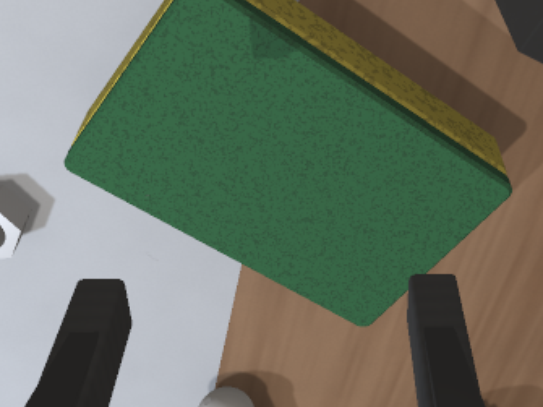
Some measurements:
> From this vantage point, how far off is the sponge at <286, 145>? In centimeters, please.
Approx. 19.4 centimeters
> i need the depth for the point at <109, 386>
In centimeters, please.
Approx. 12.0 centimeters
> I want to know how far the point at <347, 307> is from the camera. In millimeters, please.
Approx. 226 millimeters
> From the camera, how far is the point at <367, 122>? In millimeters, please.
Approx. 189 millimeters
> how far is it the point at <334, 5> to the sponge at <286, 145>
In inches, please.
Approx. 1.5 inches
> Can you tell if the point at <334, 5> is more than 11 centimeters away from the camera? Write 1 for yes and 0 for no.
1
